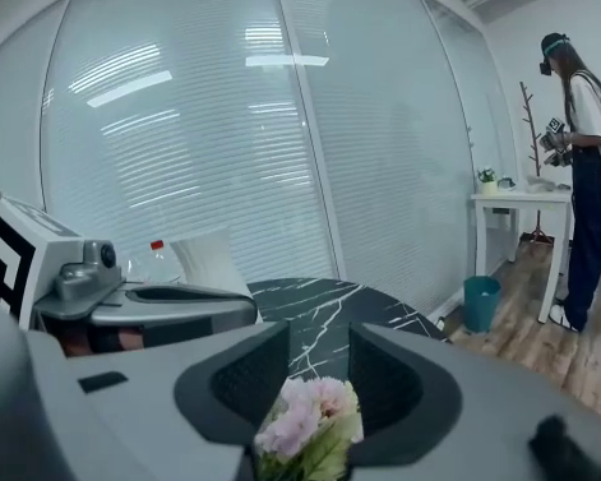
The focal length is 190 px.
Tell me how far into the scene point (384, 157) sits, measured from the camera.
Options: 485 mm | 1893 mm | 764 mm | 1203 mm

764 mm

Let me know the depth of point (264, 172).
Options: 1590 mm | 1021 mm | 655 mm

655 mm

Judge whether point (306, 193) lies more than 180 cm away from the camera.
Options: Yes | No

No

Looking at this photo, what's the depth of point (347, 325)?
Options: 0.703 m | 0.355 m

0.355 m

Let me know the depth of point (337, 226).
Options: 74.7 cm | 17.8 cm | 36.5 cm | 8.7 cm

74.7 cm

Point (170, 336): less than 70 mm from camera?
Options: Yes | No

No

